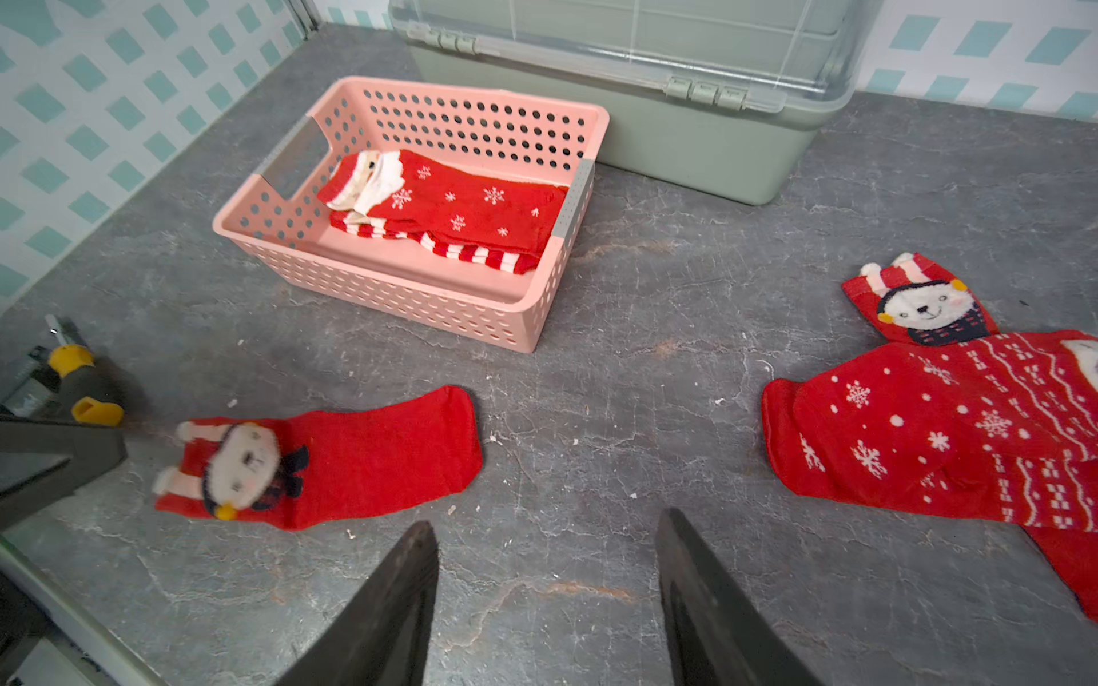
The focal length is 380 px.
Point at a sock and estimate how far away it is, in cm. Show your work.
Pixel: (375, 463)
Edges: (309, 413), (324, 521)
Size in pixels = sqrt((324 - 309)^2 + (521 - 413)^2) = 109 px
True size: about 8.4 cm
Depth = focal length * true size / size in pixels = 380 * 8.4 / 109 = 29.3 cm
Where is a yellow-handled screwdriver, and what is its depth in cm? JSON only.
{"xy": [89, 401], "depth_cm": 32.2}
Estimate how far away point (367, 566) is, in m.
0.270
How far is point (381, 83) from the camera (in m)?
0.403
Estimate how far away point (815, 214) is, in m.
0.372
